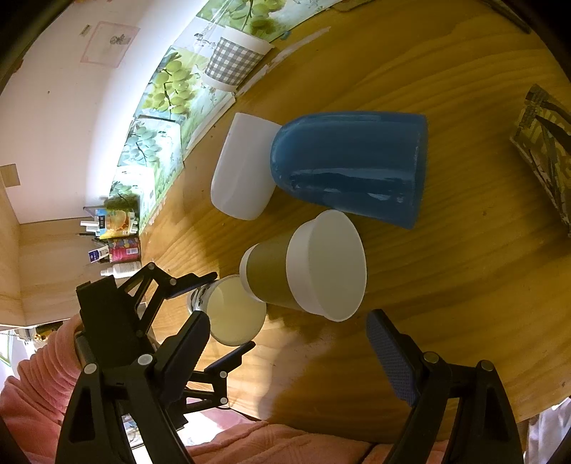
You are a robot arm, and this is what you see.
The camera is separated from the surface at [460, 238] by 12 cm.
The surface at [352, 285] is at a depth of 14 cm.
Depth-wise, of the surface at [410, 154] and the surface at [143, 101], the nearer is the surface at [410, 154].
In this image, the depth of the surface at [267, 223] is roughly 22 cm.
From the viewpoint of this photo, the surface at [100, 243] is 43 cm away.
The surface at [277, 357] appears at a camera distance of 23 cm.
